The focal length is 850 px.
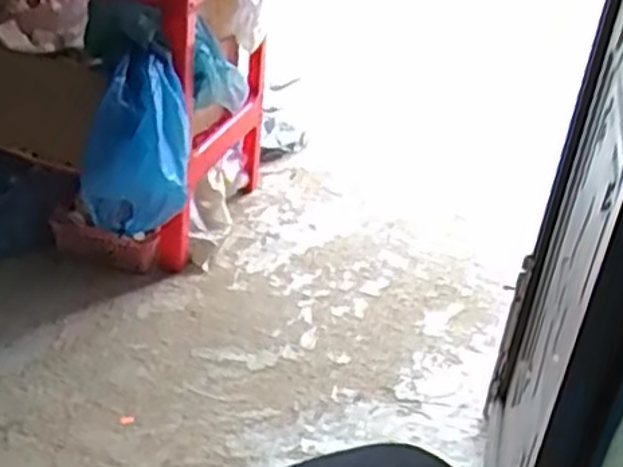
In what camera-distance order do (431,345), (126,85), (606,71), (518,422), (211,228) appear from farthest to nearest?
(211,228)
(431,345)
(126,85)
(518,422)
(606,71)

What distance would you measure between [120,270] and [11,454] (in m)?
0.489

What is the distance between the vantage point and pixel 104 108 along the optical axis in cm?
144.2

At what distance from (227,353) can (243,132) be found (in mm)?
629

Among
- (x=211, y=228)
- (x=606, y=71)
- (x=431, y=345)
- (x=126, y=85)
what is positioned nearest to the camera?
(x=606, y=71)

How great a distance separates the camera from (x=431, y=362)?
1.532 m

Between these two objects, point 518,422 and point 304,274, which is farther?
point 304,274

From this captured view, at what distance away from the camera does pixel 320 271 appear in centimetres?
172.5

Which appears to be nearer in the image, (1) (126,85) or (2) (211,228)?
(1) (126,85)

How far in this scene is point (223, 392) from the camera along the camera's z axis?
142.5cm

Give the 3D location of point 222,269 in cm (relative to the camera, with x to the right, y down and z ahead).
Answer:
(-17.9, 7.2, 171.9)

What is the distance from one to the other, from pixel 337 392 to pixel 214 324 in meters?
0.279

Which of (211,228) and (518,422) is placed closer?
(518,422)

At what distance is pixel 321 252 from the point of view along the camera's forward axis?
6.021 feet

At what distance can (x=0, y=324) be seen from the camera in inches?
61.09

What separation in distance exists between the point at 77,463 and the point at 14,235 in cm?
57.9

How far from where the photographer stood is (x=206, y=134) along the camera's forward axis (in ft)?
5.650

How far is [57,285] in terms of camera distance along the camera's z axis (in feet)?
5.438

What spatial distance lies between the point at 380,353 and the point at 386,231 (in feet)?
1.342

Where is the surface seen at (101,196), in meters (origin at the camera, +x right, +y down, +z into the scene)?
(-0.337, -0.059, 1.376)

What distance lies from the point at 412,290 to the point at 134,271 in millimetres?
555

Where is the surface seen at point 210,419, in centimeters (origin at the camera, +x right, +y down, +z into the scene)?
(-16.3, 30.0, 137.7)

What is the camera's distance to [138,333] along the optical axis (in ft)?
5.120
